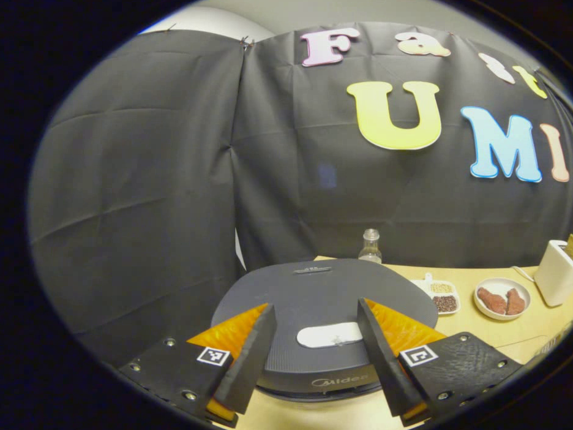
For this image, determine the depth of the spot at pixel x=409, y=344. 7.1 centimeters
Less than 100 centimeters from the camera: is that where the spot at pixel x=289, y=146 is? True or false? True
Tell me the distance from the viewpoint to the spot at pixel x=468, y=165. 42.9 centimeters
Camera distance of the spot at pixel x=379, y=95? 53.0 centimeters
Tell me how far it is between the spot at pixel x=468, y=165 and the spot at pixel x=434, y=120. 21.1 centimeters
